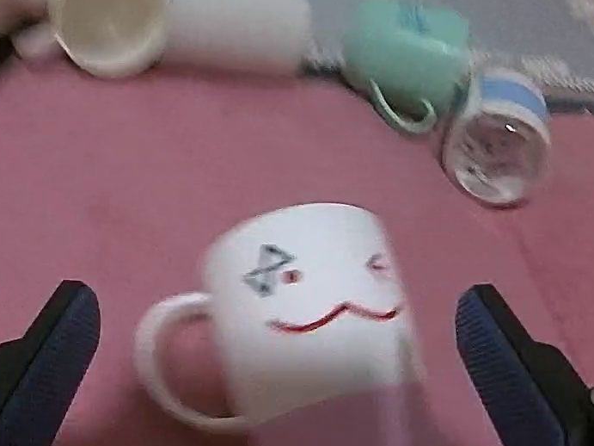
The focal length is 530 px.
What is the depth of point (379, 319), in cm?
16.9
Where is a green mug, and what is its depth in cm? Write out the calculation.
Position in the image: (407, 58)
Edge pixels: (346, 36), (462, 85)
Size in the image = sqrt((462 - 346)**2 + (85 - 36)**2) = 126 px
True size ~ 9.6 cm
Depth = focal length * true size / size in the image = 530 * 9.6 / 126 = 40.4 cm
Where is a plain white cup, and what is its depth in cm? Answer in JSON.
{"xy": [230, 22], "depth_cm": 36.5}
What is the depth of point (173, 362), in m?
0.207
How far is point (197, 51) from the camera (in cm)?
36.7
